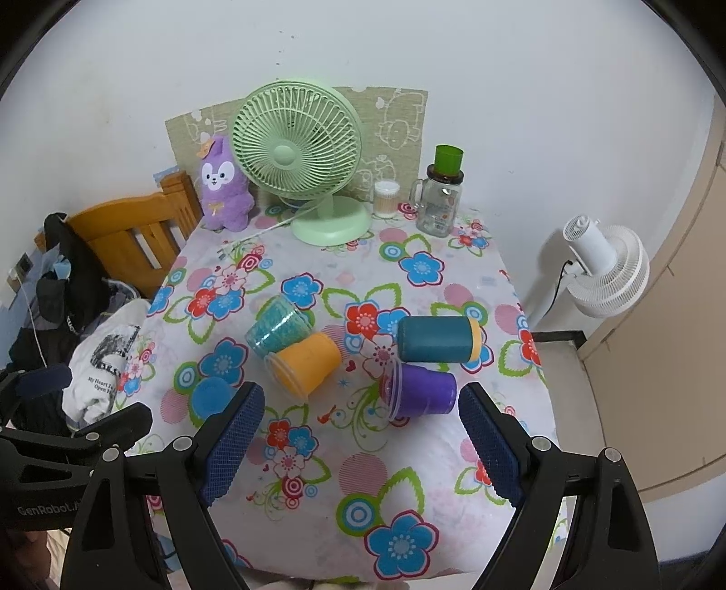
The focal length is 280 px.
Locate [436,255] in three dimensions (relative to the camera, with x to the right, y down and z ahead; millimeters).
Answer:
(149, -109, 526)

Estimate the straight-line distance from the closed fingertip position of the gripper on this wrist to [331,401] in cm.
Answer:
24.3

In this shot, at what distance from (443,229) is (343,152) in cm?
27.1

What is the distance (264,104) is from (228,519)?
55.0 centimetres

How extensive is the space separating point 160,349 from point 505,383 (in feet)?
1.85

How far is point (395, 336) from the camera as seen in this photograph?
416 mm

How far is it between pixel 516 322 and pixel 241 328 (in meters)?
0.46

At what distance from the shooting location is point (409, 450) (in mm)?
313

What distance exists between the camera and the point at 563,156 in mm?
498

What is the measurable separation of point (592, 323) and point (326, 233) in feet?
4.64

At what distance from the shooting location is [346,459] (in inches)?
12.11

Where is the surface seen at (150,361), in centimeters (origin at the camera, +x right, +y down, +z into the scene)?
(-36.6, 8.7, 38.1)

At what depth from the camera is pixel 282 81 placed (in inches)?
10.59

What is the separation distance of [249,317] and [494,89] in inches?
26.56

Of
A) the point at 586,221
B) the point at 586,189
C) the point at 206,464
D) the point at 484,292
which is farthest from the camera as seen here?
the point at 586,189

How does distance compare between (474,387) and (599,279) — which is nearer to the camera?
(474,387)

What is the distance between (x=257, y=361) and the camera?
389mm

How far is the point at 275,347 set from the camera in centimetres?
35.9

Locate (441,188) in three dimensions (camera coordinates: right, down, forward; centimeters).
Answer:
(15.2, -22.9, 47.3)

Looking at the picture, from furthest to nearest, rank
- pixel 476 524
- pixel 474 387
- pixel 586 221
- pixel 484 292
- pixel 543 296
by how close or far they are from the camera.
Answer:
pixel 543 296 → pixel 586 221 → pixel 484 292 → pixel 476 524 → pixel 474 387

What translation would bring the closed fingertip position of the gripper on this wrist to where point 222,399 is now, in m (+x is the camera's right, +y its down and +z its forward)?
(-0.155, 0.061, 0.142)

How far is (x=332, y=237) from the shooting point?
1.764ft

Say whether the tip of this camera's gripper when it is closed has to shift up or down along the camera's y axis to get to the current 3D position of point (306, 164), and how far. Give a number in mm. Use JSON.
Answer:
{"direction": "up", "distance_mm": 252}

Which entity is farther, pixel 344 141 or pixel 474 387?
pixel 344 141

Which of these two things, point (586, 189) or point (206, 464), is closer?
point (206, 464)

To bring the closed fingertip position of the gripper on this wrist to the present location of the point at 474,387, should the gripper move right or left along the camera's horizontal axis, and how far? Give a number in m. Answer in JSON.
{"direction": "right", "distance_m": 0.045}

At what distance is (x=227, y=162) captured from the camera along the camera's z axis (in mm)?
487
